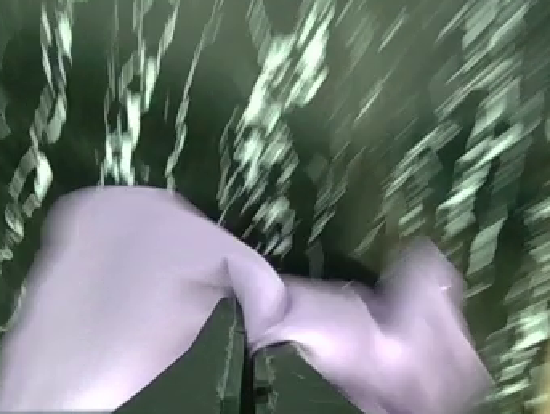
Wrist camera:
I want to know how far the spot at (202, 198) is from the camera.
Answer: 19.3 inches
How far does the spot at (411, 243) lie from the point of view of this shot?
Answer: 22.7 inches
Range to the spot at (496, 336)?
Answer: 24.5 inches
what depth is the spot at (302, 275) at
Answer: 20.8 inches
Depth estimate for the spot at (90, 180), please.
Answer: 17.9 inches
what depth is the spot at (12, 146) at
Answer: 17.0 inches
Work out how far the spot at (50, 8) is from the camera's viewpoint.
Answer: 17.6 inches
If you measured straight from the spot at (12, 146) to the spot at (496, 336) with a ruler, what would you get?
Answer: 18.8 inches
